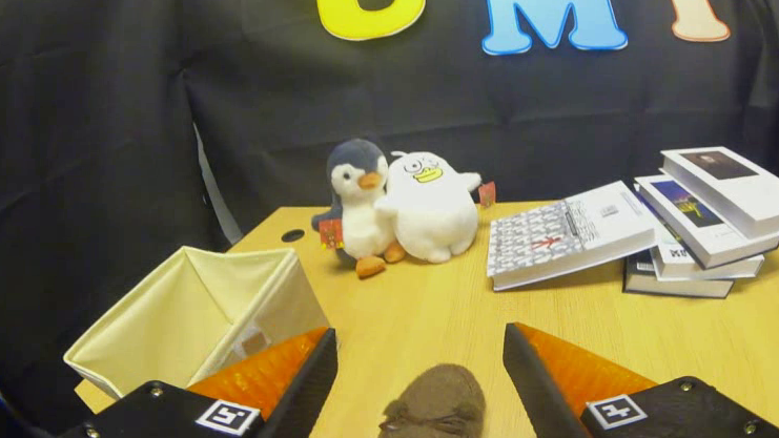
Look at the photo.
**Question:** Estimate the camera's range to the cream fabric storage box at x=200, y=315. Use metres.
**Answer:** 0.388 m

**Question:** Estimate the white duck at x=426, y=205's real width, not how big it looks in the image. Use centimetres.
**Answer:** 16.1 cm

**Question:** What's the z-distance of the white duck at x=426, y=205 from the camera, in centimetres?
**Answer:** 53.6 cm

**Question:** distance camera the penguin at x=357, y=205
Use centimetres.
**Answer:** 54.8 cm

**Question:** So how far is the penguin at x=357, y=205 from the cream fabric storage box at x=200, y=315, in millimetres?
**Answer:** 317 mm

